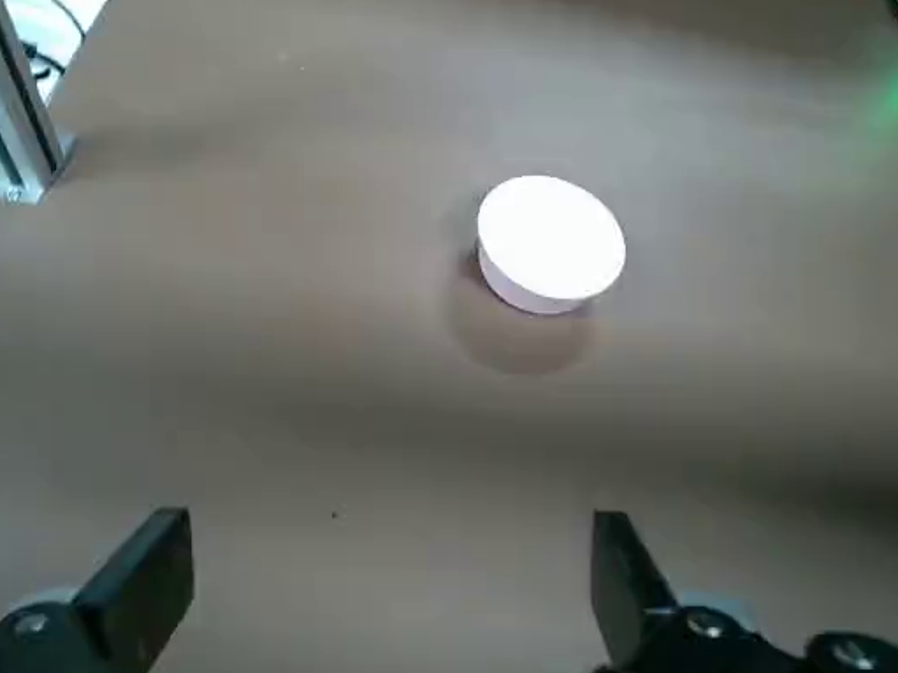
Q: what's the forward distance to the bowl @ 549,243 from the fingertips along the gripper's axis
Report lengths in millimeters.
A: 392 mm
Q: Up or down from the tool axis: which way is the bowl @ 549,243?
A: Up
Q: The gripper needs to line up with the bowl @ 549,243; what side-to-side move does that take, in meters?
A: Right 0.092 m
